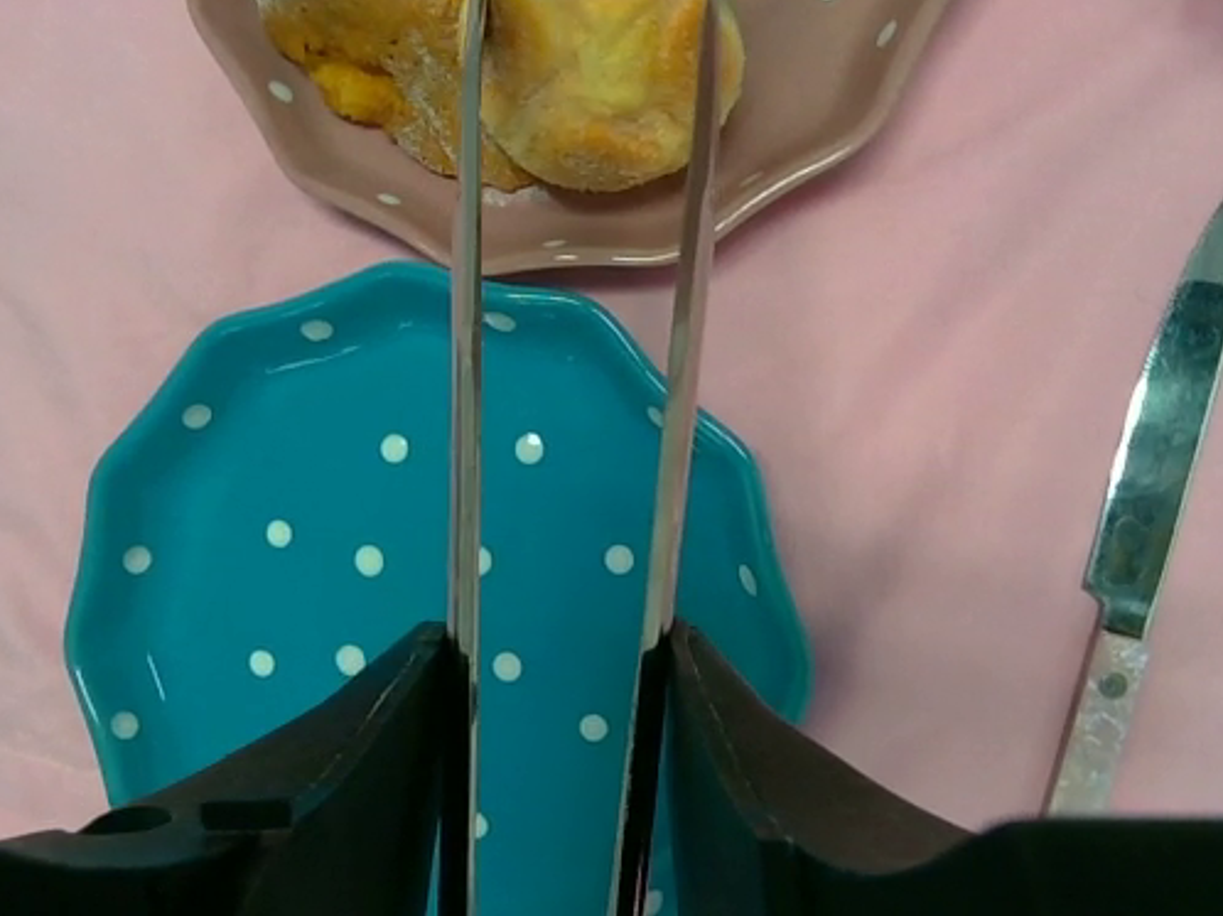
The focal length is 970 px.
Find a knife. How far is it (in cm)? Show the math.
Location: (1175, 394)
Opposite edges: (1117, 459), (1190, 479)
Apparent size = √((1190 − 1117)² + (479 − 459)²) = 76 px
Actual size ≈ 1.7 cm
Distance = focal length × actual size / apparent size = 970 × 1.7 / 76 = 21.7 cm
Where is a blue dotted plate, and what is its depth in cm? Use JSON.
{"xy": [264, 551], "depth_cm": 26.5}
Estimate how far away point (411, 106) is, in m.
0.234
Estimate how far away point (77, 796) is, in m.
0.288
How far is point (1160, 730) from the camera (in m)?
0.232
